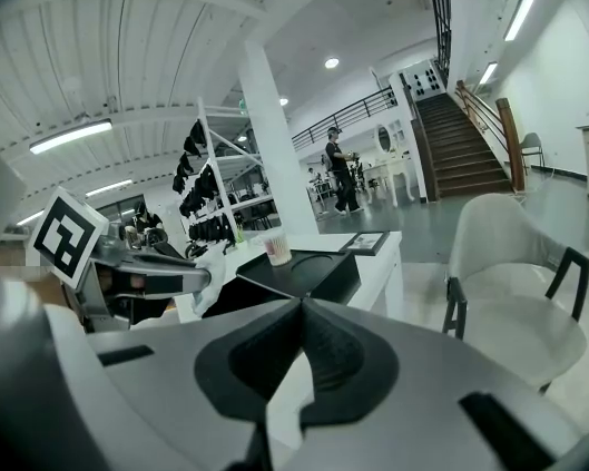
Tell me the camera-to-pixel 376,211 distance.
Around 9.0 ft
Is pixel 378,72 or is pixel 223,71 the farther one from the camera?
Pixel 378,72
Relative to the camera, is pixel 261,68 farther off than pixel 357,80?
No
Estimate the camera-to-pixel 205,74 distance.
Around 5.0 ft
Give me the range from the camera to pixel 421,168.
Around 6.9 ft
